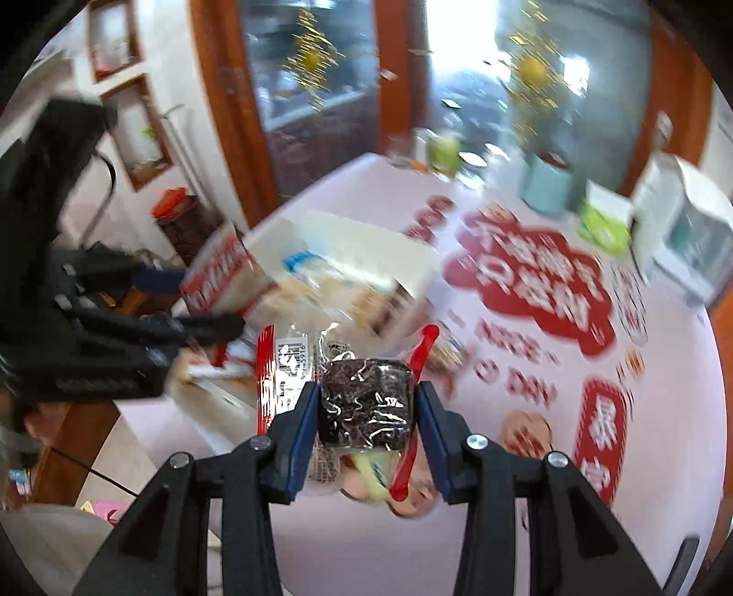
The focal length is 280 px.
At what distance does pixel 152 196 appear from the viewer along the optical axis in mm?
1056

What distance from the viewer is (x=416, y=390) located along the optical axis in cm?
10.9

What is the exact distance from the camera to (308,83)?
2.177ft

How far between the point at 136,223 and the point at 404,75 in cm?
142.8

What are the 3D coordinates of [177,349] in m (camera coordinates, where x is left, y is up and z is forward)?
(0.092, -0.016, 0.113)

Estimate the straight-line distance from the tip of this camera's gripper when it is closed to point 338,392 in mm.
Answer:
25

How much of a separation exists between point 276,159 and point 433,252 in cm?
100.3

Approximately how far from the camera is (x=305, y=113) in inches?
30.18

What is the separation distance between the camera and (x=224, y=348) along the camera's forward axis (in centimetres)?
15.0

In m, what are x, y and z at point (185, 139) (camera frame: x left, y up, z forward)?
(0.909, 0.879, 0.969)

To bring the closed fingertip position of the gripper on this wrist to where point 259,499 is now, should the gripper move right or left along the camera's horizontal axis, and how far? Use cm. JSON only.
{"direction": "left", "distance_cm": 2.8}

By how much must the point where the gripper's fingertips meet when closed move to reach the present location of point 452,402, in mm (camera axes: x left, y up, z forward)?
(-95, -62, 167)

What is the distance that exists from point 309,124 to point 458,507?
3.527ft

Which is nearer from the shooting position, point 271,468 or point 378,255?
point 271,468

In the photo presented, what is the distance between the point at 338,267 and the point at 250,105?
0.926m

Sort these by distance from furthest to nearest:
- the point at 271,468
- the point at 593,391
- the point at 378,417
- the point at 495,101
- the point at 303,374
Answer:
the point at 495,101 > the point at 593,391 > the point at 303,374 > the point at 378,417 > the point at 271,468

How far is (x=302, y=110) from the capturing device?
2.499 ft

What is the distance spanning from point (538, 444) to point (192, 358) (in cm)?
41.5

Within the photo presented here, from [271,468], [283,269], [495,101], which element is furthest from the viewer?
[495,101]

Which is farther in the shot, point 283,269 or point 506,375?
point 283,269

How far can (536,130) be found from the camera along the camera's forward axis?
1.538 feet

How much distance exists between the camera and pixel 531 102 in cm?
42.3

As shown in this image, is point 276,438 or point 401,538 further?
point 401,538

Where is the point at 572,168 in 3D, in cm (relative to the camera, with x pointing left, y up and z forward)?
(-44.4, 31.9, 42.3)

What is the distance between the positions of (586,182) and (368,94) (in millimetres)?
643

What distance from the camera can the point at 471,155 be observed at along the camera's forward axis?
0.571m

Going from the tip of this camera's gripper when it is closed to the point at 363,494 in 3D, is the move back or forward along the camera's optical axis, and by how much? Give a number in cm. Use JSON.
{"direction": "forward", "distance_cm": 11.3}
